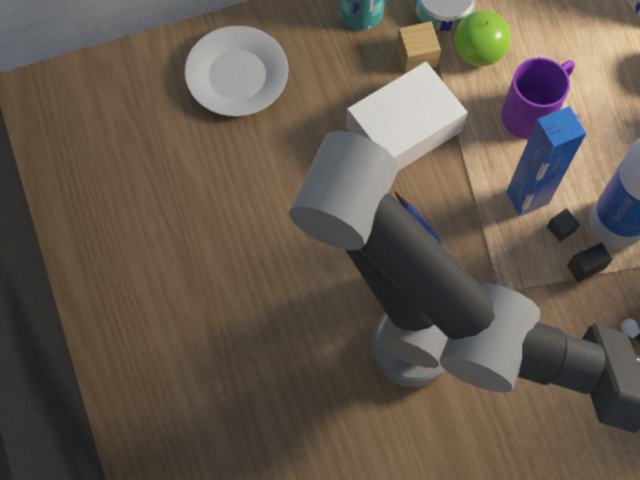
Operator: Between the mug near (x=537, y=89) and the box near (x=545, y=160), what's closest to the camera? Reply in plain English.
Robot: The box is nearer.
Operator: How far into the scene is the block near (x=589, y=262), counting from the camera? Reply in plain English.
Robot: It's 1.40 m away.
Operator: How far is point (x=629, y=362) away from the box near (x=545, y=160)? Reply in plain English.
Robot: That's roughly 0.29 m.
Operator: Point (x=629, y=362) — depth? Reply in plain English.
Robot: Its depth is about 1.12 m.
